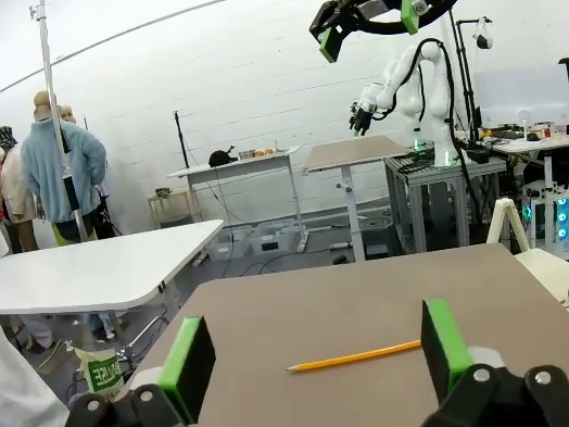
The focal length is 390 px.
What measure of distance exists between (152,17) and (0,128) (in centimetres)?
211.9

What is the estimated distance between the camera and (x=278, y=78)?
401.7cm

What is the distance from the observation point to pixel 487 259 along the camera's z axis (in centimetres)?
62.4

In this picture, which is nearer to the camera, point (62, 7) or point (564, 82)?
point (564, 82)

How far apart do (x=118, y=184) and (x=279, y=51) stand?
2527 millimetres

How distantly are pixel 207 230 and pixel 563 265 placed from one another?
1.063m

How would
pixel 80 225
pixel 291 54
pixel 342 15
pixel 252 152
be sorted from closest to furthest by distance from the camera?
pixel 342 15, pixel 80 225, pixel 252 152, pixel 291 54

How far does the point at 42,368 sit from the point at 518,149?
3.382 metres

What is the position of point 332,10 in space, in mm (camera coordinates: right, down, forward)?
(54, -237, 415)

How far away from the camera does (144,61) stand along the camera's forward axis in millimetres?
4160

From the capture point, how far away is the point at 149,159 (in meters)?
4.485

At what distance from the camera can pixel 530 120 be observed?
2.001 m

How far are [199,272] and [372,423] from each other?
11.085ft

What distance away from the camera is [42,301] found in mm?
856

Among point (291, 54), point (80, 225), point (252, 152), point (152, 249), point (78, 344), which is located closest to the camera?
point (152, 249)

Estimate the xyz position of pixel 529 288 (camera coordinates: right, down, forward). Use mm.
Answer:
(362, 113, 500)

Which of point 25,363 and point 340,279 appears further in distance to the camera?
point 340,279

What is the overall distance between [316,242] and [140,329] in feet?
5.928

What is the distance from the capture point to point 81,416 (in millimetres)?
89

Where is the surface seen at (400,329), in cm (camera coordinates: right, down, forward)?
(15.3, 15.6, 49.4)

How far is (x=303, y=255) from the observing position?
11.207 ft

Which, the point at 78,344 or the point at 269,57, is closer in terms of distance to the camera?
the point at 78,344

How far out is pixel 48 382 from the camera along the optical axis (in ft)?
6.926
